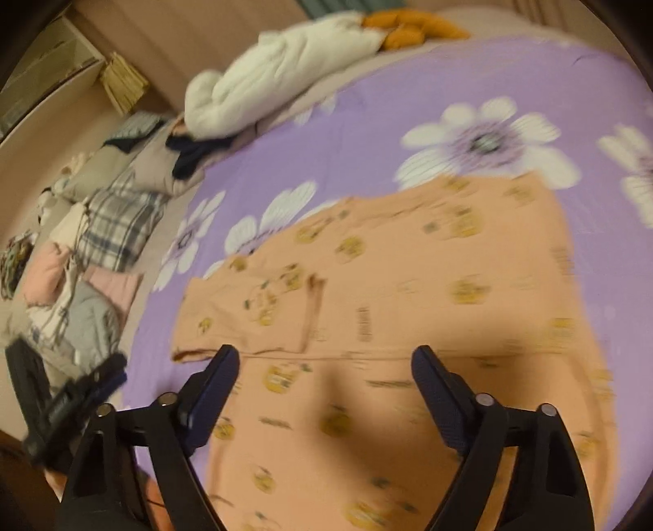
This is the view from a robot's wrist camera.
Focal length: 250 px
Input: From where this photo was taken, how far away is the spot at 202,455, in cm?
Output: 20.0 centimeters
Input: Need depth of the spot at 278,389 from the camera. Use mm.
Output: 199 millimeters
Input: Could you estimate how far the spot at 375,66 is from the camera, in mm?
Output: 360 millimeters
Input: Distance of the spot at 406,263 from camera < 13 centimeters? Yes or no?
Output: no
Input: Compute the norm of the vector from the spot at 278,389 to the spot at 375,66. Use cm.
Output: 56.0 centimeters
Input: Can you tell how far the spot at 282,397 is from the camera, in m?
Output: 0.193 meters
